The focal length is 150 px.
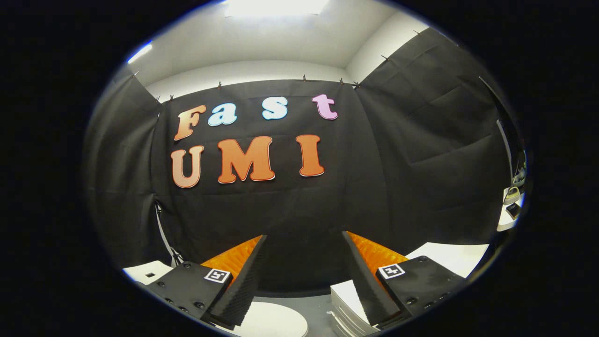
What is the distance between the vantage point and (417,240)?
699 mm

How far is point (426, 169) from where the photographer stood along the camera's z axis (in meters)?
0.69

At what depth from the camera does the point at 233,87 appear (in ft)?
3.54

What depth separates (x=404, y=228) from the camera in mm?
810

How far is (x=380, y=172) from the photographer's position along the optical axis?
1.01 metres

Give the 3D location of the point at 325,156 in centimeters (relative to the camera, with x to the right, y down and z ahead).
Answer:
(15.3, -11.8, 105.2)

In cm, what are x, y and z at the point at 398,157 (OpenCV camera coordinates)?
(65.0, -10.8, 89.0)

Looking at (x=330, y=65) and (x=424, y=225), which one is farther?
(x=330, y=65)

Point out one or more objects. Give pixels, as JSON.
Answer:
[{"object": "white box", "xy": [147, 271]}]

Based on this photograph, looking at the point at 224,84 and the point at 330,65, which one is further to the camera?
the point at 330,65

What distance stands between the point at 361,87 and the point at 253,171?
4.359 ft

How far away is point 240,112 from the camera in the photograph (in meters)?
1.03

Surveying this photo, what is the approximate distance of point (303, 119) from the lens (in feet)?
3.54

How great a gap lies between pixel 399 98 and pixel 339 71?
1.71 m

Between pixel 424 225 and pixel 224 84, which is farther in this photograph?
pixel 224 84

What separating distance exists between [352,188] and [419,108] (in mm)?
811

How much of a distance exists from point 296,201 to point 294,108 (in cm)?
80.5

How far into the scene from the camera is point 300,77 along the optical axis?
4.173ft
